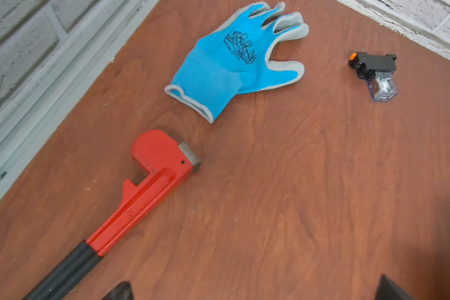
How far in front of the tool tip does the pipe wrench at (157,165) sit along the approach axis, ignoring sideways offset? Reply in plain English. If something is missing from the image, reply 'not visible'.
The approach-axis offset between the TCP and the pipe wrench at (157,165) is 14.3 cm.
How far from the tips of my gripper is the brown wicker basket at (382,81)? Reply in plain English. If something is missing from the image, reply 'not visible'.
not visible
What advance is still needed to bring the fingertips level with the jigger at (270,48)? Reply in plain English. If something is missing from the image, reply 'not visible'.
not visible
